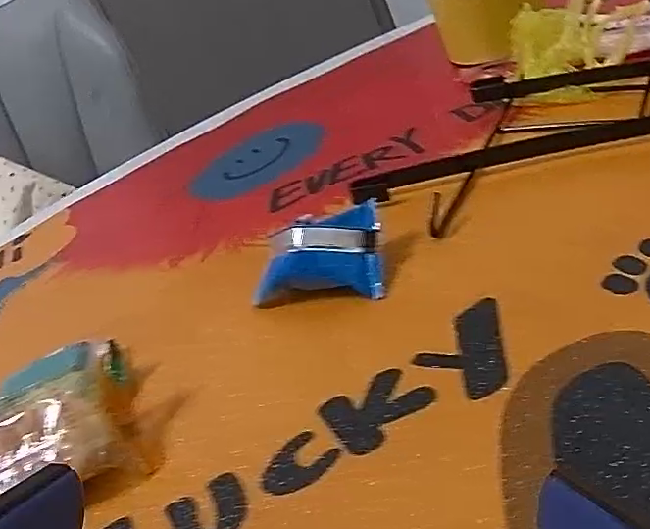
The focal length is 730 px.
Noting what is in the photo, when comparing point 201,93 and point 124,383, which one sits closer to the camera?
point 124,383

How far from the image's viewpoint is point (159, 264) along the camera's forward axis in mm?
405

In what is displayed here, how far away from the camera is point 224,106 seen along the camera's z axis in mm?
2019

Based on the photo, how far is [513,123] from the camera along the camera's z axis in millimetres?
381

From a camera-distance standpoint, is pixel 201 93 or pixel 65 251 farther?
pixel 201 93

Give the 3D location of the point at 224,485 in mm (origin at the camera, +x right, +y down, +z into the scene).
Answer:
(-35, 77, 246)

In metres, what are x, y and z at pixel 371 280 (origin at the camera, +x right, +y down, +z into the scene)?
(0.019, 0.006, 0.303)

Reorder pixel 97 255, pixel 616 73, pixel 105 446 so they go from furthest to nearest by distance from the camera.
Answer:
1. pixel 97 255
2. pixel 616 73
3. pixel 105 446

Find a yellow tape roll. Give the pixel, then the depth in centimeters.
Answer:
(484, 9), 43.9 centimeters

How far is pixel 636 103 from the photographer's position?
34.9 centimetres

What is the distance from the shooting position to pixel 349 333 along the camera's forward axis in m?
0.290

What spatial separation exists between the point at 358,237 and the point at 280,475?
0.109 m

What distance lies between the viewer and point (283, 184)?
0.429m

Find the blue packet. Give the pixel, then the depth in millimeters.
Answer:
[323, 264], 304 millimeters

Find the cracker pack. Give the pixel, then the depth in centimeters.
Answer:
[19,450], 25.7 centimeters

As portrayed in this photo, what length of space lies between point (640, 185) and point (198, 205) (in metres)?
0.266

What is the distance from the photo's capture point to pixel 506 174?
0.343 meters

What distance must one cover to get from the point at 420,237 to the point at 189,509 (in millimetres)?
157

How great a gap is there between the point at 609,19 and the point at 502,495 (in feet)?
0.974

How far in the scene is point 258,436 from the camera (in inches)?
10.20
